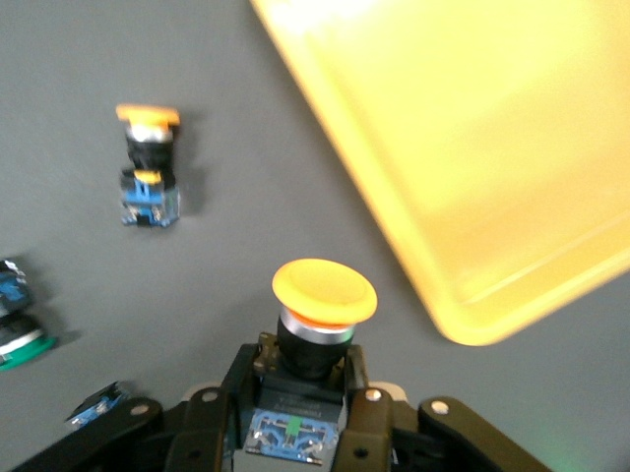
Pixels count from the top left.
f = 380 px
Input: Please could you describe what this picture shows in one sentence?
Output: A black gripper at the bottom holds a push button with a round yellow-orange cap over a grey surface, where a similar button, a partly visible part with a green ring and a yellow tray can also be seen.
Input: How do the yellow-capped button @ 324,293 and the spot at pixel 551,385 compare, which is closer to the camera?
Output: The yellow-capped button @ 324,293.
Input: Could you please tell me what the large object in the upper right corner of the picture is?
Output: A yellow plastic tray
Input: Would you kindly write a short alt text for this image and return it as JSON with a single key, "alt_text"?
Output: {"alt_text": "A black gripper holding a yellow-capped push button above a grey surface, with a yellow tray and other button parts nearby."}
